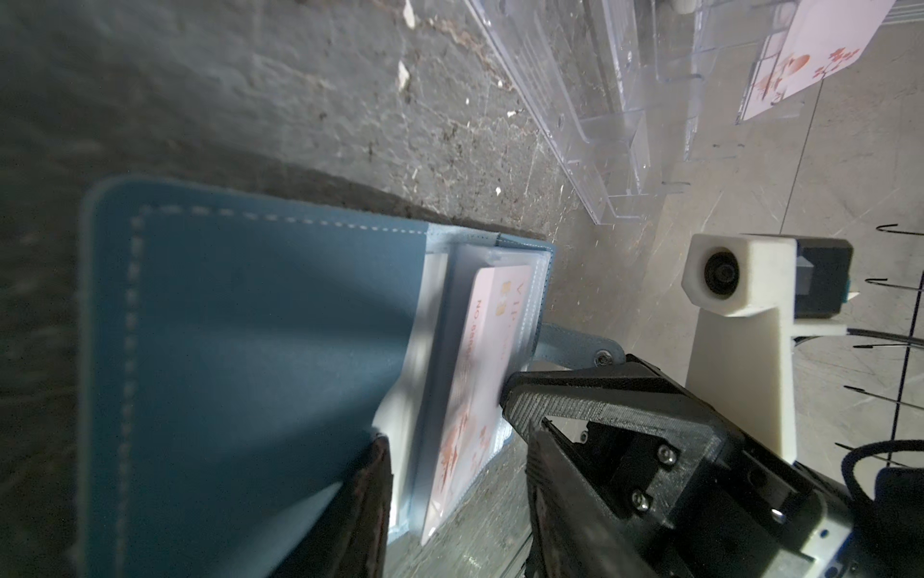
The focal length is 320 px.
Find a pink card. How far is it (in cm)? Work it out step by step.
Position in the image: (502, 283)
Edge pixels: (452, 509), (505, 266)
Size in the image = √((505 - 452)² + (509 - 266)²) = 249 px
Real size ≈ 9.2 cm
Depth = focal length · real size / size in the image = 320 · 9.2 / 249 = 11.8 cm
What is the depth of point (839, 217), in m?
0.517
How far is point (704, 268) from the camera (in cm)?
14.9
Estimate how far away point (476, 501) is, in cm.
17.4
